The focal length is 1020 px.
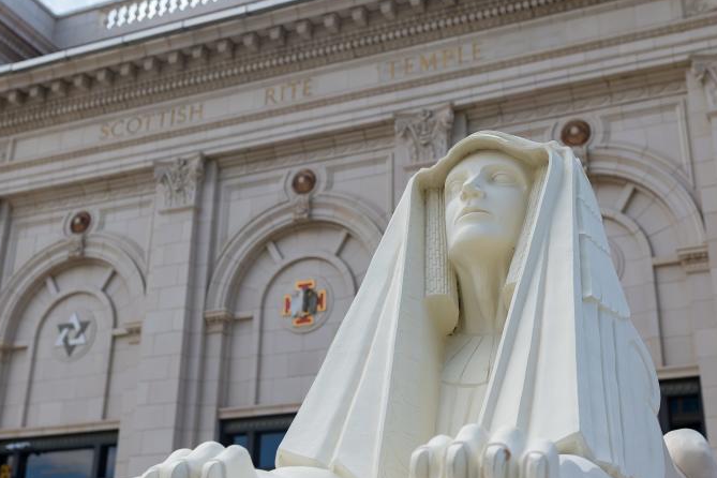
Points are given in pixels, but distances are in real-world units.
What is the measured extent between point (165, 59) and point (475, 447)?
15.7 metres

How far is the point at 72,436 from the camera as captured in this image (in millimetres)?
17225

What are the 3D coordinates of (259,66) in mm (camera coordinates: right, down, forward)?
(-1730, -3018, 17845)

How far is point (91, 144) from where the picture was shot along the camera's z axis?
61.9 feet

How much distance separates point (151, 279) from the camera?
17.2 metres

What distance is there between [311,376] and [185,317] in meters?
2.36

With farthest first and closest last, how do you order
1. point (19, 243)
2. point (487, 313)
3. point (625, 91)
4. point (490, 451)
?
point (19, 243), point (625, 91), point (487, 313), point (490, 451)

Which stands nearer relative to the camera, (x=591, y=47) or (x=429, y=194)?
(x=429, y=194)

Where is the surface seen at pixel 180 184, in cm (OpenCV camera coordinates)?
(-310, -94, 1775)

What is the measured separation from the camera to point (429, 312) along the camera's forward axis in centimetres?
484

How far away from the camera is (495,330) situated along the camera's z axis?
4.85 meters

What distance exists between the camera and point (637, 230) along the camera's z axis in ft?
48.3

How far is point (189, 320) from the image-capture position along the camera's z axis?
16.7 meters

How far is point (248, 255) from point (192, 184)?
1663 mm

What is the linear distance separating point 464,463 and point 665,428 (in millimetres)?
11000

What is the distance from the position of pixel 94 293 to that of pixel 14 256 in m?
2.13

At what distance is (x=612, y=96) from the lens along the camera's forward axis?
50.9 ft

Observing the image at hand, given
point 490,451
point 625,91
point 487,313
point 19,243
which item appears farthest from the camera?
point 19,243

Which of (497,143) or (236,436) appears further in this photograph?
(236,436)

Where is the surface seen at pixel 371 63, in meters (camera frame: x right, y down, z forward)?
(0.22, -2.94, 17.11)

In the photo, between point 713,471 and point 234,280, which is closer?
point 713,471

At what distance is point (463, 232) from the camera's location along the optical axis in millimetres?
4806

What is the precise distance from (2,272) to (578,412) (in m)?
16.9
